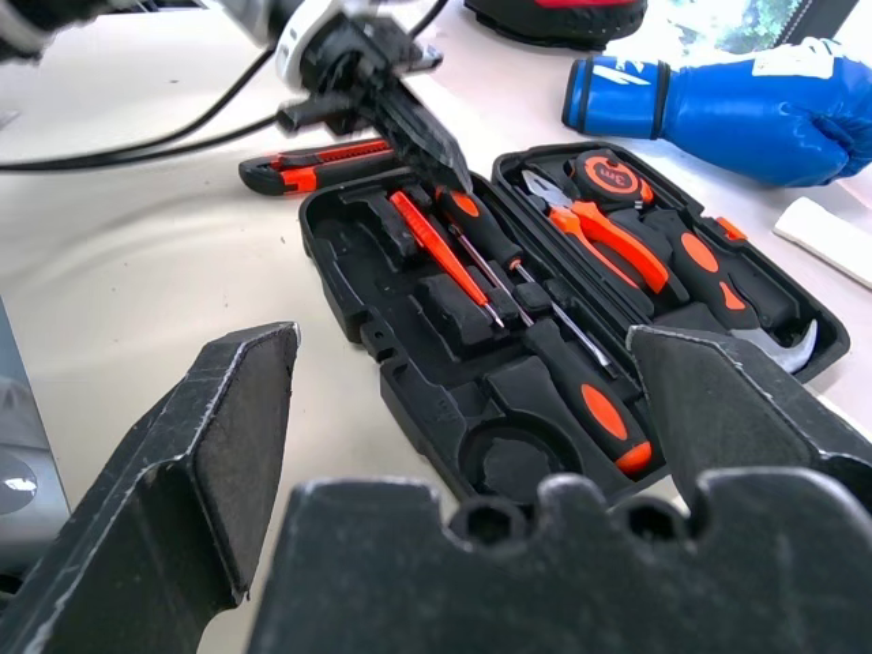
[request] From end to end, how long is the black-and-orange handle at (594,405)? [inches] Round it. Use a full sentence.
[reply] The maximum extent of the black-and-orange handle at (594,405) is roughly 3 inches.
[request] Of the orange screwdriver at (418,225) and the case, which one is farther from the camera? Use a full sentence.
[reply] Comparing the case with the orange screwdriver at (418,225), the object at greater depth is the orange screwdriver.
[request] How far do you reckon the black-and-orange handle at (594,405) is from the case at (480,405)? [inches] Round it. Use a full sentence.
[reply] A string stretched from the black-and-orange handle at (594,405) to the case at (480,405) would measure 2 inches.
